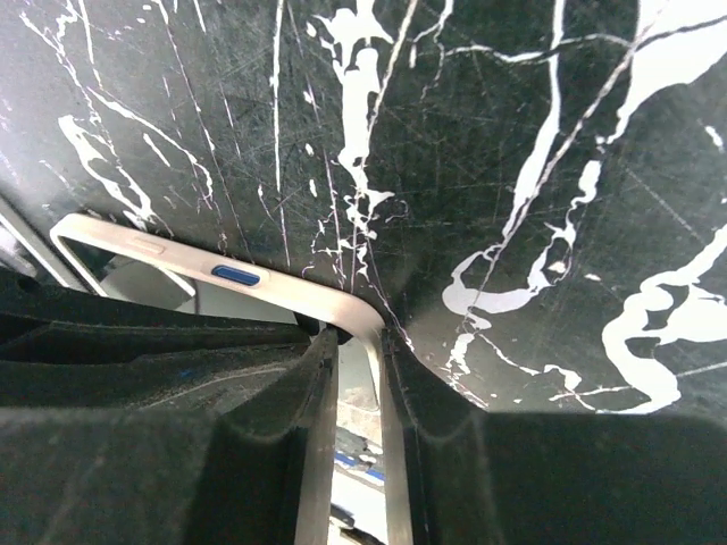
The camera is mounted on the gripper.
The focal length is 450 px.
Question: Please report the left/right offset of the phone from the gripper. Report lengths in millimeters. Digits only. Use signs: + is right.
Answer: -108

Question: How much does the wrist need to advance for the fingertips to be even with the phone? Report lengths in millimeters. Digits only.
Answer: 47

